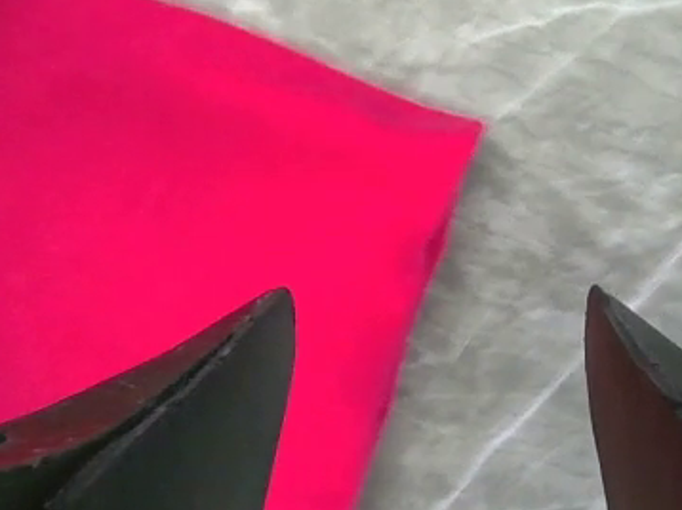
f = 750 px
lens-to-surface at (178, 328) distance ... 23.5 cm
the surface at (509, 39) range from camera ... 23.6 cm
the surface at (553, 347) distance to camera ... 24.3 cm
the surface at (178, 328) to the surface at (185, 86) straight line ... 7.2 cm
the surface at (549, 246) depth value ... 24.1 cm
